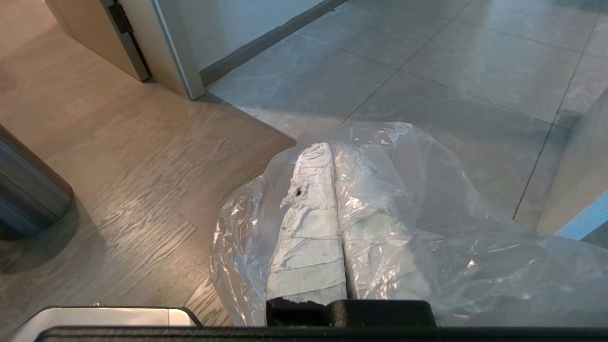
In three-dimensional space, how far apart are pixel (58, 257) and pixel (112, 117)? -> About 0.581 m, straight-line.
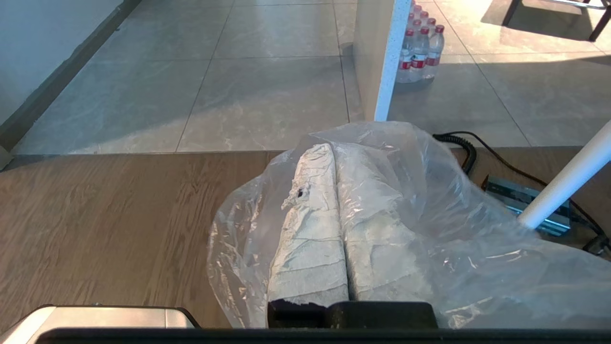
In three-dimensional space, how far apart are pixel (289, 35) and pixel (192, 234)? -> About 1.165 m, straight-line.
